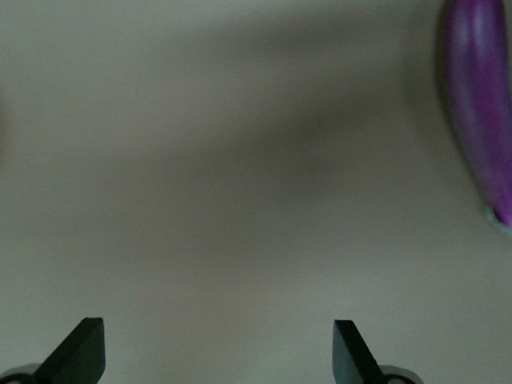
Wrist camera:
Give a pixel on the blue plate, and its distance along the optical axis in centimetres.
I don't see any blue plate in this image.
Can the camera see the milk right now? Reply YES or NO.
NO
